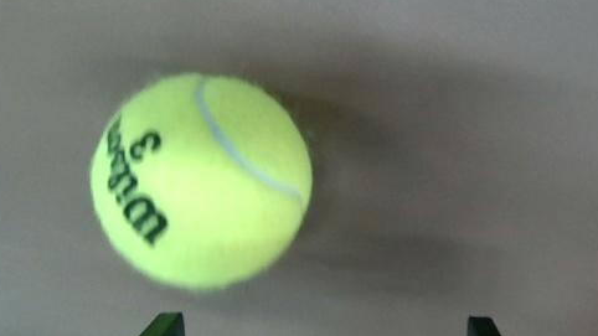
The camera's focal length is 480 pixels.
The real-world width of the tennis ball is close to 6.0 cm.
